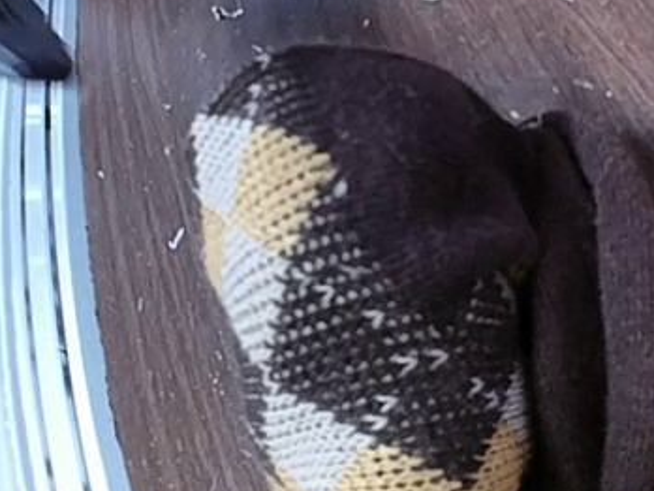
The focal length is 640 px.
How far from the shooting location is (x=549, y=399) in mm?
77

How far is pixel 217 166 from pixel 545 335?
0.048 m

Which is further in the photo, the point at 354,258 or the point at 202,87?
the point at 202,87

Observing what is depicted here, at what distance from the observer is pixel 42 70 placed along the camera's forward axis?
0.110 metres

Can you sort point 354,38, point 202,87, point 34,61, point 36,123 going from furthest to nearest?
point 36,123, point 202,87, point 354,38, point 34,61

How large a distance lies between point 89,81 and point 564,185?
23.0cm

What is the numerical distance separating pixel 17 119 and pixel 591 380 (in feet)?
1.062

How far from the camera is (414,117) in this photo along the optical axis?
8.0 centimetres

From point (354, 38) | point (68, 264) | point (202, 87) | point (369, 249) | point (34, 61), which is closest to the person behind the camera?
point (369, 249)

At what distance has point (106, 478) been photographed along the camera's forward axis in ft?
0.644

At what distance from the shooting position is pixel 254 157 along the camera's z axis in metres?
0.078

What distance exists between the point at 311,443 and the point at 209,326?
0.102m

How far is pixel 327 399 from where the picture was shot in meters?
0.072

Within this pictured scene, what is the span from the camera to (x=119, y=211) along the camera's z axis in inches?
8.51

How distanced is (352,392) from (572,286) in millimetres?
33

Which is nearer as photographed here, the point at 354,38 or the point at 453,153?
the point at 453,153

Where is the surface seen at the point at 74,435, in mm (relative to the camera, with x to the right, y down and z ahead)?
(-92, 70, 215)

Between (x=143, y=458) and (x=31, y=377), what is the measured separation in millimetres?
91

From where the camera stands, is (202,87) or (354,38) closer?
(354,38)

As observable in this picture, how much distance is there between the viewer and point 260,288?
0.076 meters

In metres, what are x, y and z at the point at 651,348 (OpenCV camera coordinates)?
(0.043, 0.015, 0.077)

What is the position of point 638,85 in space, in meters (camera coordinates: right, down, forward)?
(0.055, -0.028, 0.102)

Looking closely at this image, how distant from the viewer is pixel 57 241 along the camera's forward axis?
248 mm
